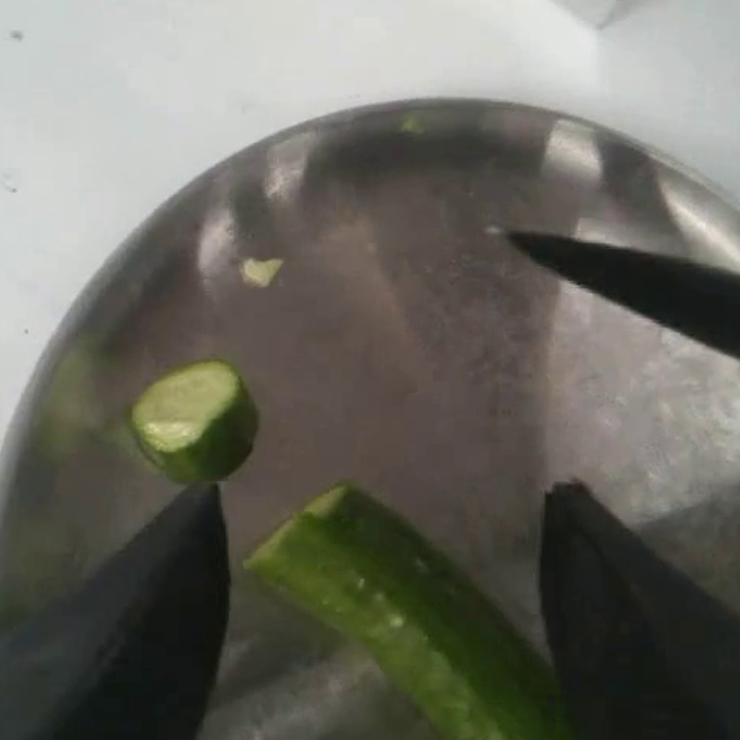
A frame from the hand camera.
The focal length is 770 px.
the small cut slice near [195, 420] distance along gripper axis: 0.053 m
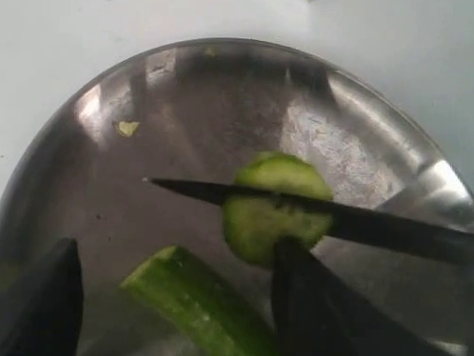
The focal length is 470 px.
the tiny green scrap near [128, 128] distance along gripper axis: 0.111 m
